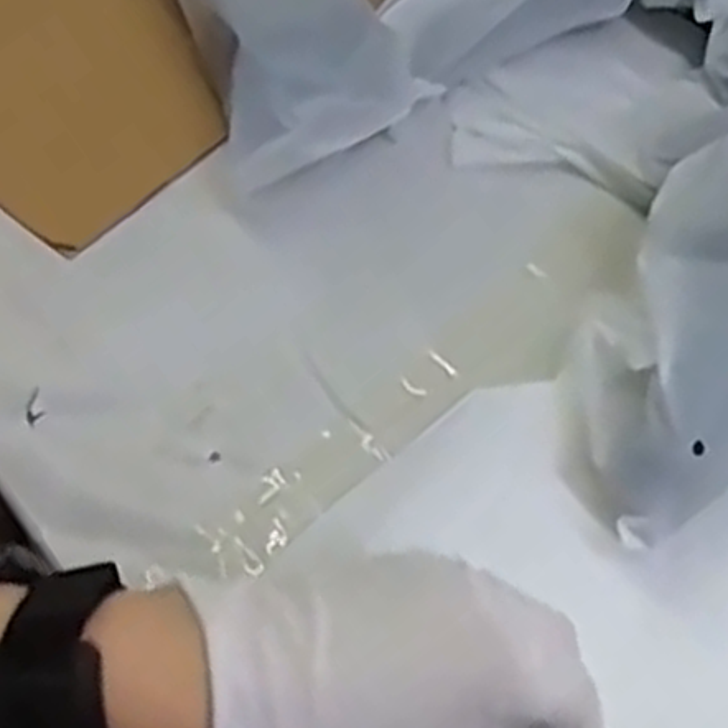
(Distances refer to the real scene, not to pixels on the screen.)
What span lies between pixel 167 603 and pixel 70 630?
0.119 ft

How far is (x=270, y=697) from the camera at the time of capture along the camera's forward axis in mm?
319

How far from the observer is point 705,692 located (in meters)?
0.433

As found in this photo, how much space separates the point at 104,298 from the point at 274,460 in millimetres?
99

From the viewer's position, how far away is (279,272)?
0.488 meters

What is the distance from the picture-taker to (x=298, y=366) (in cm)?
47.1

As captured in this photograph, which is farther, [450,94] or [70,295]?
[450,94]

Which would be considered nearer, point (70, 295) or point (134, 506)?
point (134, 506)

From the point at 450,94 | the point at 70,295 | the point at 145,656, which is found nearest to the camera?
the point at 145,656

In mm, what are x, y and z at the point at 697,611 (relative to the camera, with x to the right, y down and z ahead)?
(118, 87, 442)

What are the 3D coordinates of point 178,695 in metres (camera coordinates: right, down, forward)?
(-0.051, 0.090, 0.338)

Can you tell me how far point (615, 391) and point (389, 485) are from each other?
0.297ft

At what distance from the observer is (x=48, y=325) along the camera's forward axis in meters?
0.476

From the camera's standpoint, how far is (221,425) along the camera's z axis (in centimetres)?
45.8

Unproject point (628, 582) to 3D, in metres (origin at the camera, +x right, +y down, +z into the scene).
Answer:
(0.095, 0.078, 0.446)

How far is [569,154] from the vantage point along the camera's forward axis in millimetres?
531

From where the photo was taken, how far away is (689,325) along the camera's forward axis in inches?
17.50

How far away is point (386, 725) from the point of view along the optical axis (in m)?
0.326

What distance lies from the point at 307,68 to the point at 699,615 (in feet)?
0.859

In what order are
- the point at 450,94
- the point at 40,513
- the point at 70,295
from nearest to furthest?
1. the point at 40,513
2. the point at 70,295
3. the point at 450,94

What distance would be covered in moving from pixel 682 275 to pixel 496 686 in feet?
0.628

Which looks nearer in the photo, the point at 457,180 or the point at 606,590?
the point at 606,590

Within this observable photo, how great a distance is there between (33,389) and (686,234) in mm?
258
